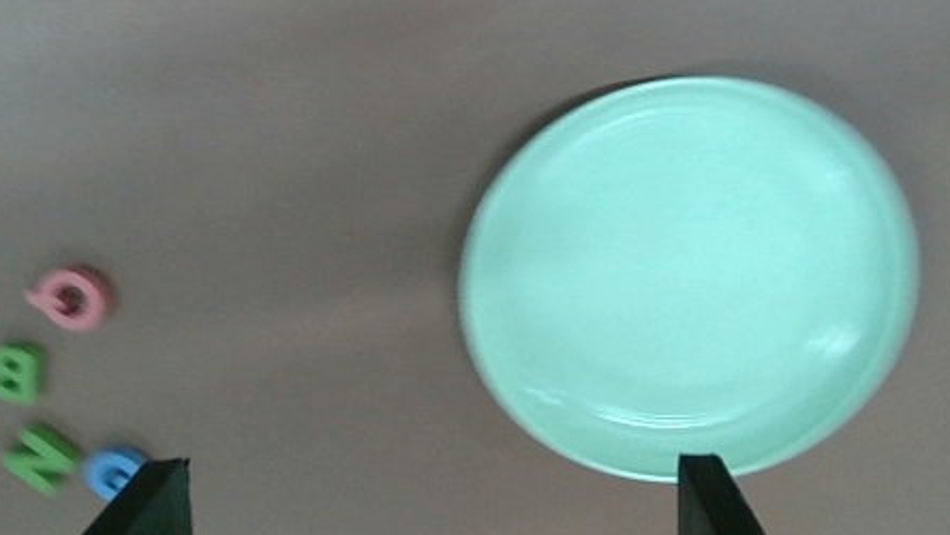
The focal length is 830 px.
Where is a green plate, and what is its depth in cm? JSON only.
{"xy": [690, 264], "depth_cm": 39.1}
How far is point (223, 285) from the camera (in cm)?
41.2
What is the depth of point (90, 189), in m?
0.40
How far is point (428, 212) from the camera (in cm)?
39.6
